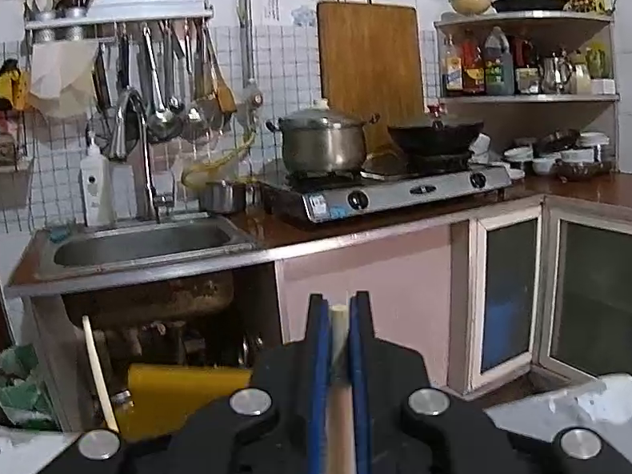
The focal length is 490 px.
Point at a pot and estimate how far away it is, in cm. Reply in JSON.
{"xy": [322, 141], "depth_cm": 133.2}
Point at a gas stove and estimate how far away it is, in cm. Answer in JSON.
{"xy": [398, 193], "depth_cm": 131.8}
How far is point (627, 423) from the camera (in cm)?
36.7
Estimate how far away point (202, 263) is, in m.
1.009
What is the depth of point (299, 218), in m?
1.274
